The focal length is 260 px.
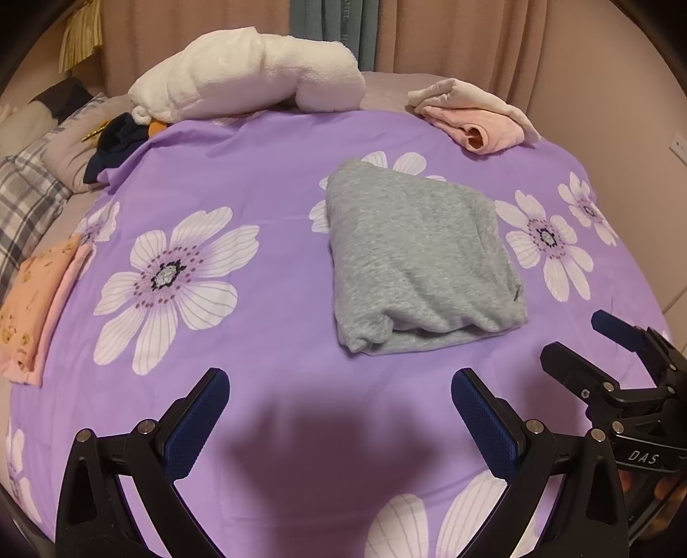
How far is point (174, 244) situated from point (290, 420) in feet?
0.951

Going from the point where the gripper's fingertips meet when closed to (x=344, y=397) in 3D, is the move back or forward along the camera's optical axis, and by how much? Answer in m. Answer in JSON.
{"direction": "forward", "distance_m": 0.076}

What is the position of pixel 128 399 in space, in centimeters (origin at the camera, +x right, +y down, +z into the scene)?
(-21.8, 10.7, 18.8)

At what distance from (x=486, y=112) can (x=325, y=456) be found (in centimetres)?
65.1

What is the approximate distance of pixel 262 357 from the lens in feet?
0.733

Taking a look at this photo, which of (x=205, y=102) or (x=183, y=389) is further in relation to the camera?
(x=205, y=102)

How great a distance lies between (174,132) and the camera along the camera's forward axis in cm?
38.0

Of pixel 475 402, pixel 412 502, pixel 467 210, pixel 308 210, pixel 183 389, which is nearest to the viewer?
pixel 475 402

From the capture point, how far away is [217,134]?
416 mm

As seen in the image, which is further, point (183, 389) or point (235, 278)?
point (235, 278)

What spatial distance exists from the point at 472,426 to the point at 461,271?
0.643 ft

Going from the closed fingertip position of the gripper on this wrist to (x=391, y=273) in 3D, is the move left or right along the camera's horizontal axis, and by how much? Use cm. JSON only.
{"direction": "right", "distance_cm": 4.0}

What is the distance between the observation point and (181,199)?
1.217ft

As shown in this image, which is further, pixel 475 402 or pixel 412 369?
pixel 412 369

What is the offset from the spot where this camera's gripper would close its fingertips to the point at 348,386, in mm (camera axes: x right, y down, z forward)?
(6, 43, 81)

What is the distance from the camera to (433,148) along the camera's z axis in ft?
1.462

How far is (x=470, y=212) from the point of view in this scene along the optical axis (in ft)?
0.947

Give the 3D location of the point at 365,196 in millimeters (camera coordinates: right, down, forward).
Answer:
(24, -103, 265)

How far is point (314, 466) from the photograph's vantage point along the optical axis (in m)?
0.174

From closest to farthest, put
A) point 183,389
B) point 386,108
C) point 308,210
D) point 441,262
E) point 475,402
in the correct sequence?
1. point 475,402
2. point 183,389
3. point 441,262
4. point 308,210
5. point 386,108

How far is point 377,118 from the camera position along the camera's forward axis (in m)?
0.456

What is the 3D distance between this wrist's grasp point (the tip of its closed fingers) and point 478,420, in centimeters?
7.2

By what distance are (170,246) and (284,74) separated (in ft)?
1.163

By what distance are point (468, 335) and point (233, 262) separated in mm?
272

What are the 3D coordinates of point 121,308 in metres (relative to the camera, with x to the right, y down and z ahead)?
(-0.280, 0.019, 0.250)

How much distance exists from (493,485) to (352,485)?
0.396 feet

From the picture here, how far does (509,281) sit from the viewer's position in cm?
23.9
